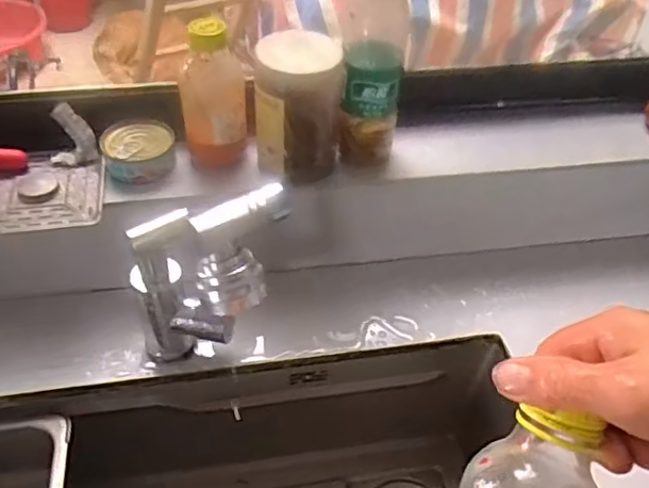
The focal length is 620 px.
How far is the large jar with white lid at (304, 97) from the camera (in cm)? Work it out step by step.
Opposite edges: (298, 30), (298, 184)
True size ≈ 15.3 cm
Apparent size = 184 - 30 = 154 px
Depth = focal length × true size / apparent size = 620 × 15.3 / 154 = 61.6 cm
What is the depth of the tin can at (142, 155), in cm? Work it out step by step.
Opposite edges: (99, 147), (175, 147)
True size ≈ 7.9 cm
Apparent size = 175 - 99 = 76 px
Depth = focal length × true size / apparent size = 620 × 7.9 / 76 = 64.4 cm
